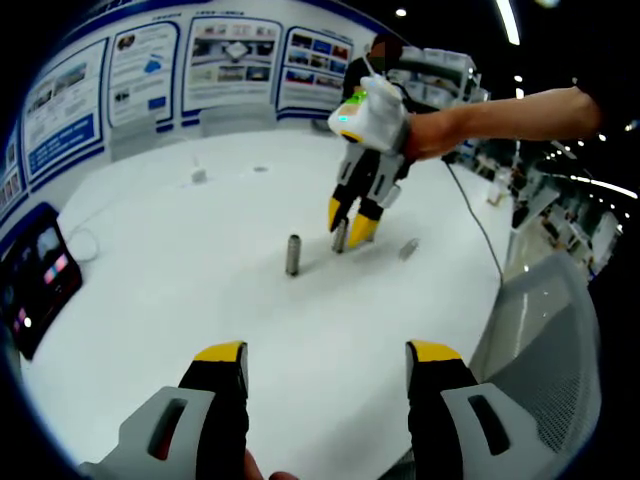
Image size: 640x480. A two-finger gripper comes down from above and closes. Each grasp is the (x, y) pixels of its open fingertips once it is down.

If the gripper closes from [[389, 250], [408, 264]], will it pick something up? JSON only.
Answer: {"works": false, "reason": "slips"}

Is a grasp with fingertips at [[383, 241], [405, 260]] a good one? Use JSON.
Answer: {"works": false, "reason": "slips"}

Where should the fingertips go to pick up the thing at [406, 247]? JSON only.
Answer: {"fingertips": [[399, 243], [417, 256]]}

